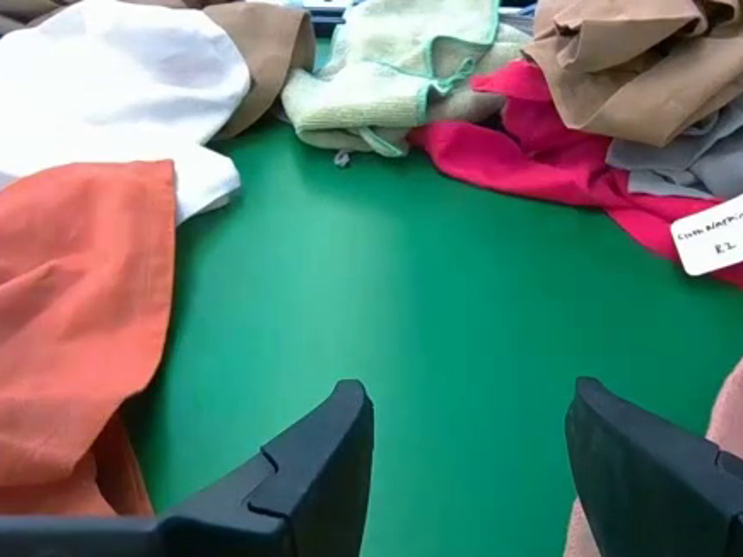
fingertips to the pale green towel at (x=414, y=45) along approach axis (meters): 0.42
fingertip proximity the orange cloth at (x=19, y=291) or the tan towel at (x=644, y=60): orange cloth
in-plane offset from the gripper axis to the pale green towel at (x=414, y=45) (meters; positive means right and down): (-0.01, -0.11)
